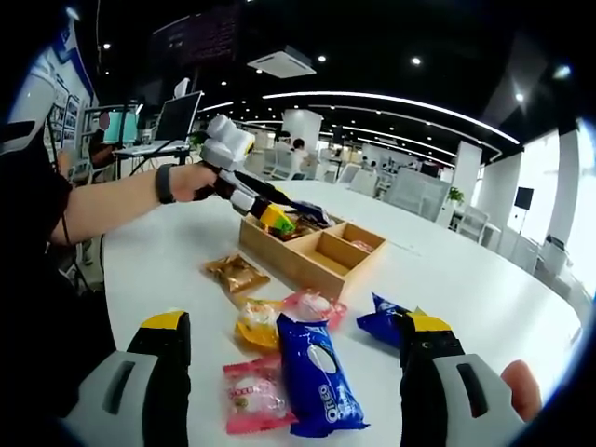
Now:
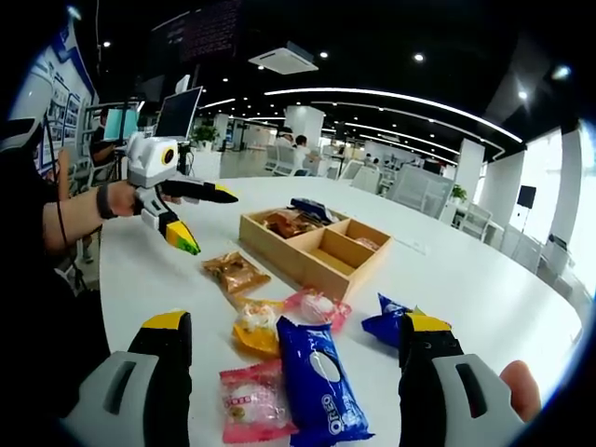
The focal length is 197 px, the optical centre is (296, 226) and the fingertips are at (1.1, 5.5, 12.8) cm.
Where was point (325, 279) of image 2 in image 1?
[321, 280]
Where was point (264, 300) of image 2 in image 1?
[264, 300]
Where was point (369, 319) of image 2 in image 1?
[363, 317]
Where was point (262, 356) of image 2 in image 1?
[263, 351]
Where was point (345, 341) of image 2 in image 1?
[341, 338]
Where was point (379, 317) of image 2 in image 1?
[373, 314]
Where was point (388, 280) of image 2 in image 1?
[383, 281]
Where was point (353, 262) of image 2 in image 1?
[349, 263]
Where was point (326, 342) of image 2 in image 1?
[322, 337]
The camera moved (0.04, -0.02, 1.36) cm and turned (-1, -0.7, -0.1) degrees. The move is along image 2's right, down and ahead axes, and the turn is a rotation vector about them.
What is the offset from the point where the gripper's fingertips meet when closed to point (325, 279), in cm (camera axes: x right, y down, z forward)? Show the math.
Same point in image 1: (321, 280)
Lens distortion: small
With the camera's turn undone = (321, 280) rotated by (1, 0.7, 0.1) degrees = (323, 276)
Disparity in y = 276 - 279 = -3 px, too small to triangulate
Depth ≈ 22.2 cm
Right of the camera ≈ 3.4 cm
Down from the camera ≈ 6.2 cm
Offset = (right, down, depth) - fingertips = (3.4, 6.2, 22.2) - (1.1, 5.5, 12.8) = (2.3, 0.7, 9.4) cm
Between the fingers? no
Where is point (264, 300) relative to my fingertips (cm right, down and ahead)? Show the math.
Same point in image 1: (264, 300)
Lens distortion: small
With the camera's turn undone = (264, 300) rotated by (1, 0.7, 0.1) degrees = (267, 296)
Disparity in y = 296 - 300 = -4 px, too small to triangulate
Depth ≈ 19.5 cm
Right of the camera ≈ -3.3 cm
Down from the camera ≈ 7.8 cm
Offset = (right, down, depth) - fingertips = (-3.3, 7.8, 19.5) - (1.1, 5.5, 12.8) = (-4.4, 2.3, 6.7) cm
Between the fingers? no
